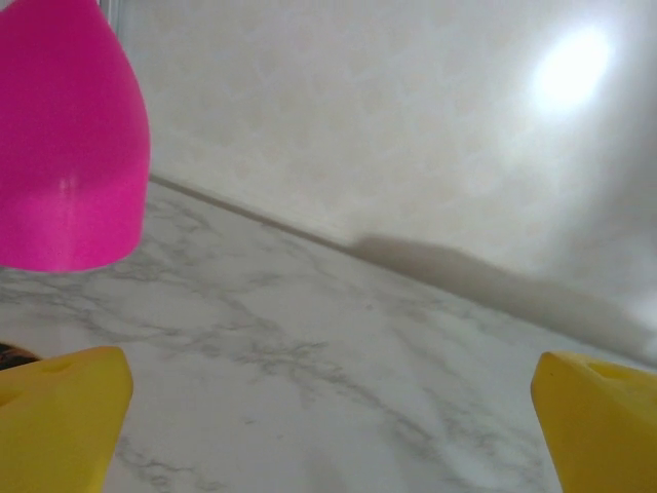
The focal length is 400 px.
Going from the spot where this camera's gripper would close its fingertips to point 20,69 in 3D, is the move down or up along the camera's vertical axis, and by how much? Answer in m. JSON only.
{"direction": "up", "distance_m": 0.093}

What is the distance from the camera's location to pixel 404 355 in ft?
1.39

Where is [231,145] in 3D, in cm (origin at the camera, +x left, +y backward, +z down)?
(12.1, -50.9, -12.6)

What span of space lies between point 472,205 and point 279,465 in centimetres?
37.5

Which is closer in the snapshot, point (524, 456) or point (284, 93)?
point (524, 456)

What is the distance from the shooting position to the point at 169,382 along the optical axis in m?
0.31

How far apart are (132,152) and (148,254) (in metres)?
0.27

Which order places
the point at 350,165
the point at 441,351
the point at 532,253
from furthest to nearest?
the point at 532,253, the point at 350,165, the point at 441,351

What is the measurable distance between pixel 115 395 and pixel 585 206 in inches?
21.65

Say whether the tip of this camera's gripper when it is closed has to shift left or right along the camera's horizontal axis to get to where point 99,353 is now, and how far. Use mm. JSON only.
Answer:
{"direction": "left", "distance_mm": 49}

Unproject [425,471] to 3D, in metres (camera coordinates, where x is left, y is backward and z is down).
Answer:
(-0.080, -0.323, 0.184)

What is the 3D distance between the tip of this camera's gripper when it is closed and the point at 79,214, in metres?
0.14

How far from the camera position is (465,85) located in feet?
1.43

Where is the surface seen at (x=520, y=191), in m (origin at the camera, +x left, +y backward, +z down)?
(-0.238, -0.492, -0.065)

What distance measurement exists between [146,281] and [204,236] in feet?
0.34

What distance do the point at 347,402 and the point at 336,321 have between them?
0.317 ft

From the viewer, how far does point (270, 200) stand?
0.54 metres

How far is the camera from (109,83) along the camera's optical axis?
0.535ft

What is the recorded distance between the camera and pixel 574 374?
8.3 centimetres

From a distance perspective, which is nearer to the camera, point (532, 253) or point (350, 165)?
point (350, 165)

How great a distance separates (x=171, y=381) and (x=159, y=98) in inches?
13.63

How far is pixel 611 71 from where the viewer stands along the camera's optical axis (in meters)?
0.41

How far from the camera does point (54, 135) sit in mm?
153

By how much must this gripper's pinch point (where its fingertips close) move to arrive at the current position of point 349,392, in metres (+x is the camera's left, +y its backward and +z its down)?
(-0.019, -0.266, 0.104)

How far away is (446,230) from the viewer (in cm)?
53.3

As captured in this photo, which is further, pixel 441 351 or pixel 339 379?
pixel 441 351

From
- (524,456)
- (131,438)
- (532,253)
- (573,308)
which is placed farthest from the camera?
(573,308)
